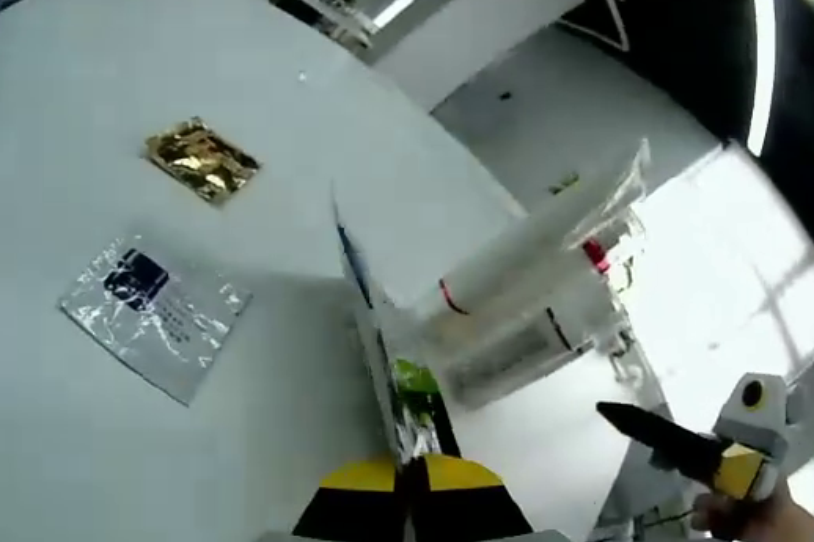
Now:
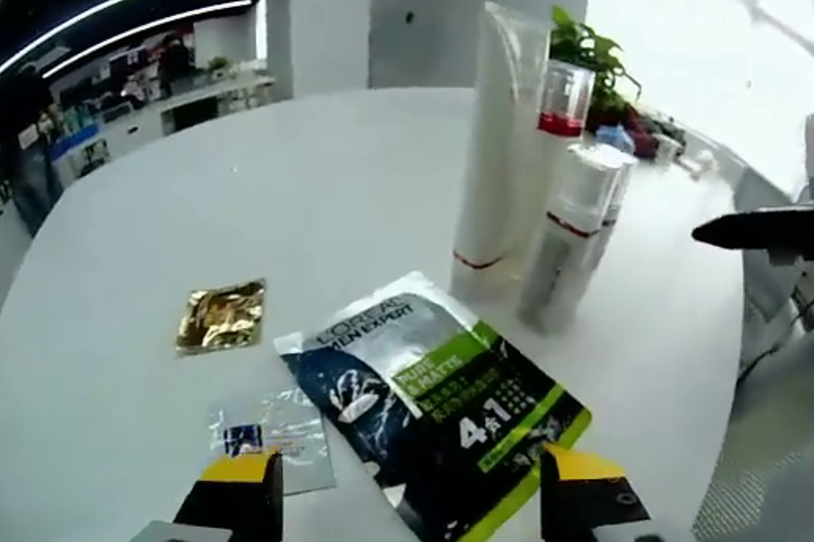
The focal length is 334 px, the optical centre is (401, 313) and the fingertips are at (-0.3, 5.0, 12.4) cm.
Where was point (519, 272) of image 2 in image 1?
[475, 339]
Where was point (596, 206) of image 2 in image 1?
[589, 330]
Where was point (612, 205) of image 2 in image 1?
[592, 340]
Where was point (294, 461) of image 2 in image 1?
[168, 342]
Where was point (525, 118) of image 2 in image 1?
[586, 229]
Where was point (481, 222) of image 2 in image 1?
[482, 276]
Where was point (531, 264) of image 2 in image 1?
[496, 339]
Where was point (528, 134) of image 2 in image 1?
[576, 242]
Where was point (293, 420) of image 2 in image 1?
[202, 306]
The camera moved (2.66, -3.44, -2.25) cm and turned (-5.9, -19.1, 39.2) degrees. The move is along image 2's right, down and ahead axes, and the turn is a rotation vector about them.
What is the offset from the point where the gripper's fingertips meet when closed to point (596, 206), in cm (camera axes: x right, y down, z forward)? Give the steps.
Same point in image 1: (589, 330)
Lens distortion: large, but it has little effect on this depth
With the camera's turn undone = (589, 330) rotated by (5.9, 19.1, -39.2) degrees = (715, 90)
Shift in x = 715 - 596 = 119 px
Pixels from centre = 715 - 401 = 314 px
Depth = (focal length * move right - pixels from centre * move ahead) / shift = (334 * 2.66 - 314 * (-2.25)) / 119 = (888.44 - (-706.5)) / 119 = 1594.94 / 119 = 13.4 cm
Right of the camera ≈ 9.3 cm
Down from the camera ≈ -5.1 cm
From the fingertips = (right, down, depth) - fingertips = (9.3, -5.1, 13.4) - (-0.3, 5.0, 12.4) = (9.6, -10.1, 1.0) cm
Between the fingers? no
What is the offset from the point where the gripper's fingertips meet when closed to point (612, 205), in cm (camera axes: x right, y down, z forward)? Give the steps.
Same point in image 1: (592, 340)
Lens distortion: too large to triangulate
Depth ≈ 15.8 cm
Right of the camera ≈ 12.2 cm
Down from the camera ≈ -6.3 cm
From the fingertips = (right, down, depth) - fingertips = (12.2, -6.3, 15.8) - (-0.3, 5.0, 12.4) = (12.5, -11.3, 3.4) cm
Between the fingers? no
